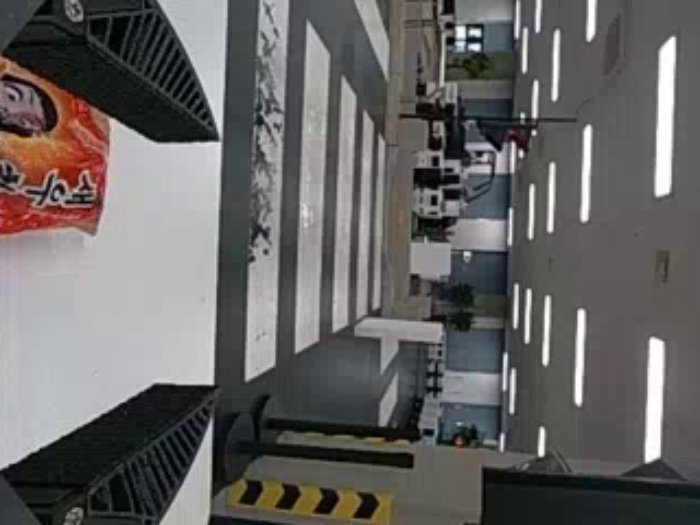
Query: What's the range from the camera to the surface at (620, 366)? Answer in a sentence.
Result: The surface at (620, 366) has a depth from the camera of 453.6 centimeters.
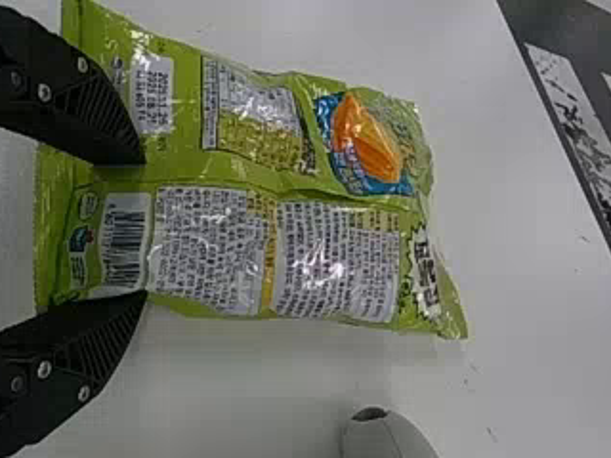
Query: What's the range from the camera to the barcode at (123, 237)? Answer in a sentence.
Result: The barcode at (123, 237) has a depth from the camera of 16.6 centimeters.
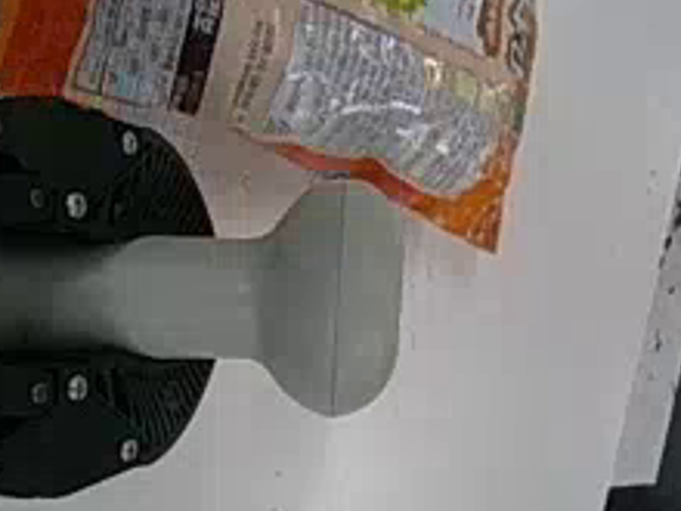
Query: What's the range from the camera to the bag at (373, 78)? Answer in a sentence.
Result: The bag at (373, 78) has a depth from the camera of 26.5 centimeters.
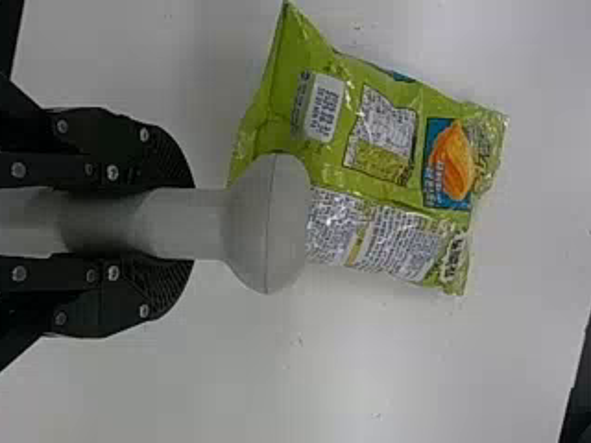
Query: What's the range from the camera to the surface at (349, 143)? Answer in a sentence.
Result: The surface at (349, 143) has a depth from the camera of 26.6 centimeters.
